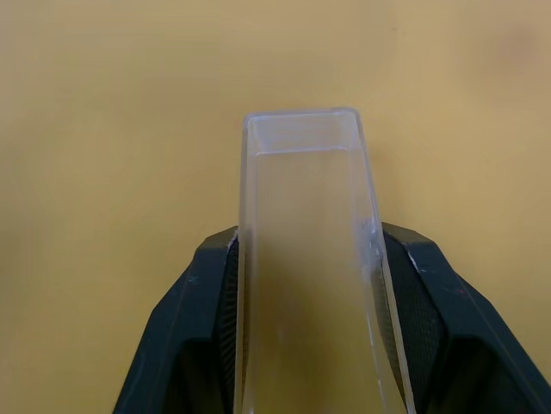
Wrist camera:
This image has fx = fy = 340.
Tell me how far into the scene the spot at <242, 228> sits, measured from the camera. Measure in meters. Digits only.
0.099

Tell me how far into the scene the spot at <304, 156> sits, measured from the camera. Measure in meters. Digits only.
0.113

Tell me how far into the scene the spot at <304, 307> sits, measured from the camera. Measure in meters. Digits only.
0.090

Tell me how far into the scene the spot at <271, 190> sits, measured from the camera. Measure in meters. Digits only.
0.109

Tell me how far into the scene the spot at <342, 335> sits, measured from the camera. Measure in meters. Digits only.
0.085

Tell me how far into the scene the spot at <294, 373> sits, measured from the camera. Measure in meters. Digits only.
0.080

